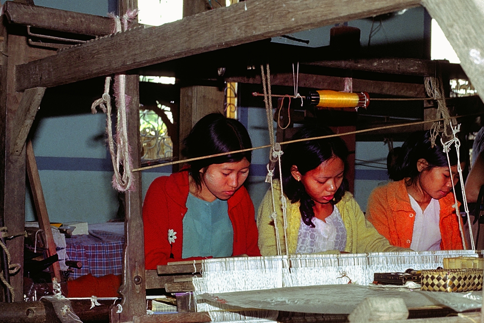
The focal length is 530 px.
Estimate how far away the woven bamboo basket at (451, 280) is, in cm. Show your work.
Endpoints: (420, 281), (482, 280)
Real size ≈ 20.2 cm
Size in the image = √((482 − 420)² + (281 − 280)²) = 62 px
Depth = focal length × real size ÷ size in the image = 530 × 20.2 ÷ 62 = 172.7 cm
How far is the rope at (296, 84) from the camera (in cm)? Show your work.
Endpoints: (297, 62), (302, 106)
Real size ≈ 24.1 cm
Size in the image = √((302 − 297)² + (106 − 62)²) = 44 px
Depth = focal length × real size ÷ size in the image = 530 × 24.1 ÷ 44 = 290.3 cm
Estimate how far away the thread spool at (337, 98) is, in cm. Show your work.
Endpoints: (306, 97), (369, 101)
Real size ≈ 28.8 cm
Size in the image = √((369 − 306)² + (101 − 97)²) = 63 px
Depth = focal length × real size ÷ size in the image = 530 × 28.8 ÷ 63 = 242.3 cm
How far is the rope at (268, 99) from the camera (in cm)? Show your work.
Endpoints: (265, 64), (273, 145)
Real size ≈ 33.7 cm
Size in the image = √((273 − 265)² + (145 − 64)²) = 81 px
Depth = focal length × real size ÷ size in the image = 530 × 33.7 ÷ 81 = 220.5 cm
